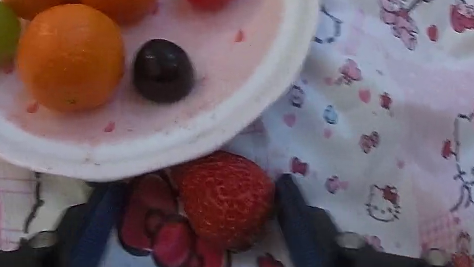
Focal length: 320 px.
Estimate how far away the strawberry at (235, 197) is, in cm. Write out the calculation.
Real size ≈ 3.1 cm
Edge pixels: (186, 216), (274, 183)
Apparent size = √((274 - 186)² + (216 - 183)²) = 94 px
Depth = focal length × real size / apparent size = 320 × 3.1 / 94 = 10.6 cm
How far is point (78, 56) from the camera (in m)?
0.11
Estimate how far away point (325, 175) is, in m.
0.12
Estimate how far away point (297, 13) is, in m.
0.13
